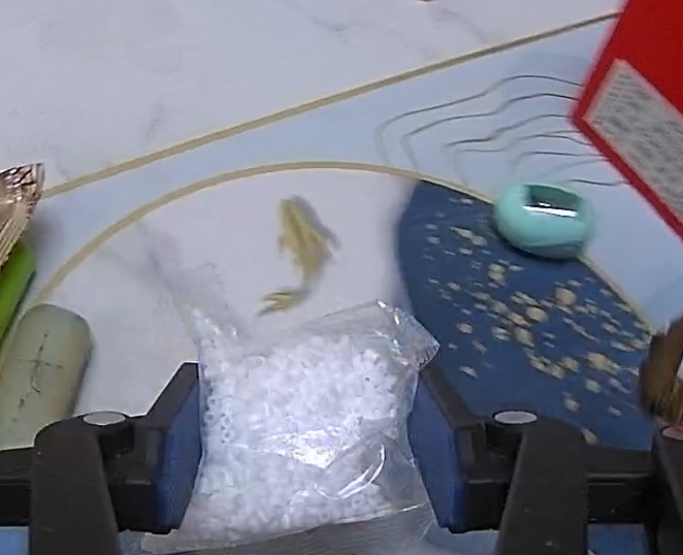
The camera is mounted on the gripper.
Q1. How much farther from the camera is the spot at (445, 93) than the spot at (190, 401), in inches?
A1. 8.3

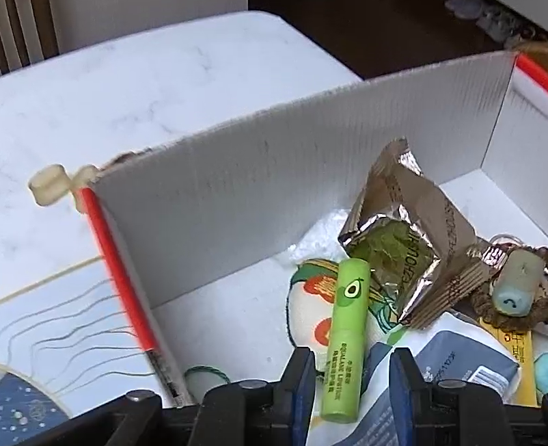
Q2. How much farther from the camera is the spot at (64, 306) than the spot at (430, 198), in inches?
A2. 2.0

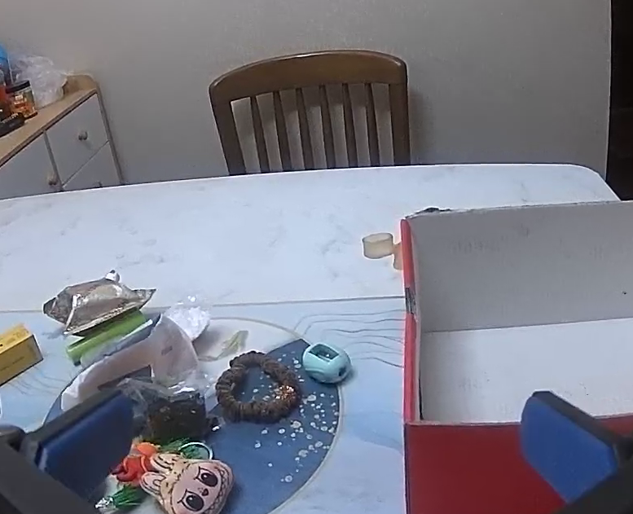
Q3. How much farther from the camera is the spot at (223, 298) than the spot at (622, 336), in inches?
A3. 5.5

